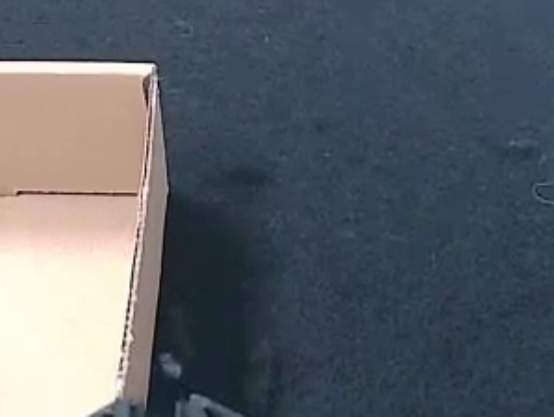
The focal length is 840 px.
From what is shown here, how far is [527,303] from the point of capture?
0.24m

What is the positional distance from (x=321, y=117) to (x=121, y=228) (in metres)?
0.08

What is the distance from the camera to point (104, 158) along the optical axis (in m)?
0.25

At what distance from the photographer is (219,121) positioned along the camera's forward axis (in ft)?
0.93

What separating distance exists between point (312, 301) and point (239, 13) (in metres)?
0.13

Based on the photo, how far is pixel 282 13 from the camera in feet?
1.03

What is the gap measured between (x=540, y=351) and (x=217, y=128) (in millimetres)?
122

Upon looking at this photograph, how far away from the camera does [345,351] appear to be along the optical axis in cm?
23.0

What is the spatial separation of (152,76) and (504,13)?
14.5 cm

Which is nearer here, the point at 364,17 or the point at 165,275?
the point at 165,275

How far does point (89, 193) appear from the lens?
267 millimetres

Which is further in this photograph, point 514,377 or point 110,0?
point 110,0

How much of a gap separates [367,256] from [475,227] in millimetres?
34

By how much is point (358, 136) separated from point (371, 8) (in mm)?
62

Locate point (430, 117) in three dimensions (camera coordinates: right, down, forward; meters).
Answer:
(0.050, -0.029, 0.283)

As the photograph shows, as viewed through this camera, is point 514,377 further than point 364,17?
No

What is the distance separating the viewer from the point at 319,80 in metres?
0.29

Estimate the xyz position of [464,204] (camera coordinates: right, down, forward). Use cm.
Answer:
(5.6, -0.1, 26.1)

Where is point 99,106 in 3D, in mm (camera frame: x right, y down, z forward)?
(-50, -29, 239)

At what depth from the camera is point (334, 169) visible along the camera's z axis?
270 mm

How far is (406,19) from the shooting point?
312 millimetres
